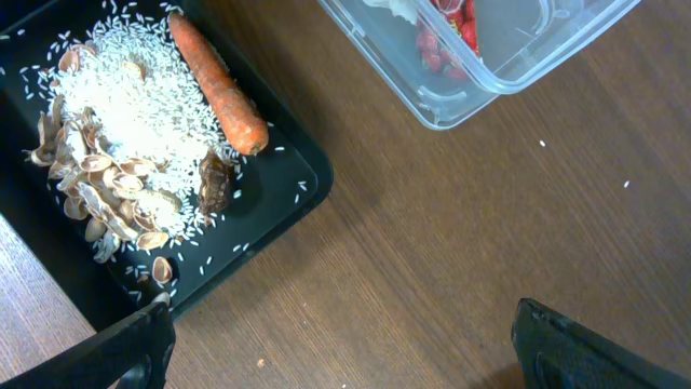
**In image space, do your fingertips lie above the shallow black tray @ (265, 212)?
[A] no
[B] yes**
[A] no

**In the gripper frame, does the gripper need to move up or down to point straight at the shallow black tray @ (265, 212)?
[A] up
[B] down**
[B] down

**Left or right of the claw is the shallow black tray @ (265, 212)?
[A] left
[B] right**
[A] left

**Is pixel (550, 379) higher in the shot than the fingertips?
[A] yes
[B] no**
[B] no

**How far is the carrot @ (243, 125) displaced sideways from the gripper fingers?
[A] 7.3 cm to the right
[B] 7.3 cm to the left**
[B] 7.3 cm to the left

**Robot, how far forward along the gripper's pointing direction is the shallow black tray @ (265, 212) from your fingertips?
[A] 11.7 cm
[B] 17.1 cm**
[B] 17.1 cm

